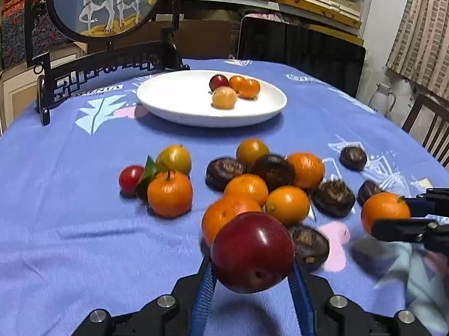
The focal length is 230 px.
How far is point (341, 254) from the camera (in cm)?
19.2
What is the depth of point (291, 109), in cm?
42.5
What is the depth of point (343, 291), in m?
0.16
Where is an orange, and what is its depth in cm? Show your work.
Position in the image: (287, 203)
Endpoints: (271, 192), (307, 216)
Size in pixels = √((307 − 271)² + (216 − 192)²) = 43 px
Real size ≈ 3.7 cm
Distance from the camera = focal length × real size / size in pixels = 230 × 3.7 / 43 = 19.8 cm
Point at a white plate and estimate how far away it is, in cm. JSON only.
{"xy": [178, 97], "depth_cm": 38.1}
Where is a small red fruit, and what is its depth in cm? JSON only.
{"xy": [130, 175], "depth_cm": 19.1}
